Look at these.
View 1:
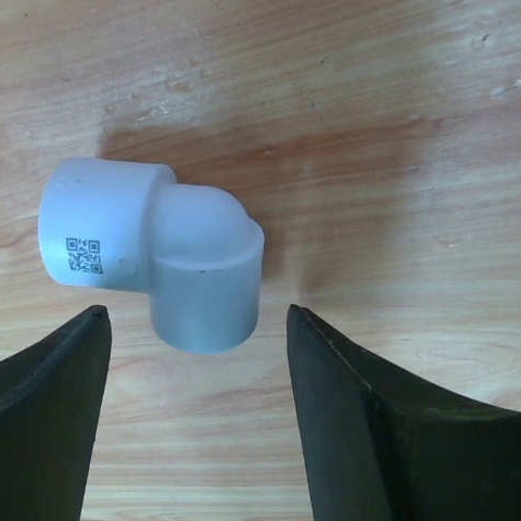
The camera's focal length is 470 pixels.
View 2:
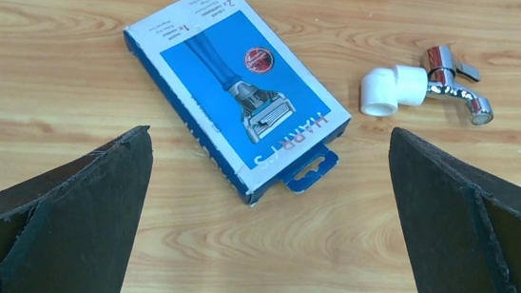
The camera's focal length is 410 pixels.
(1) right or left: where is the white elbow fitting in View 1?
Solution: Left.
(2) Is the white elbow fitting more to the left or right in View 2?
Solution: Right.
